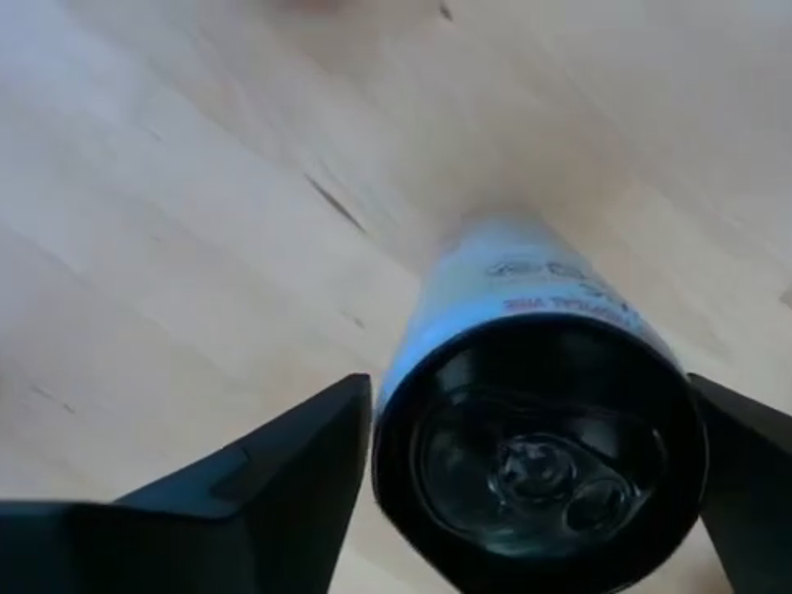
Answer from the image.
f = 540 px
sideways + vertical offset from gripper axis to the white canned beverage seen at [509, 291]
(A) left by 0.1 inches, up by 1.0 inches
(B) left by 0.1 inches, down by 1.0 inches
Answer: (A) left by 0.1 inches, up by 1.0 inches
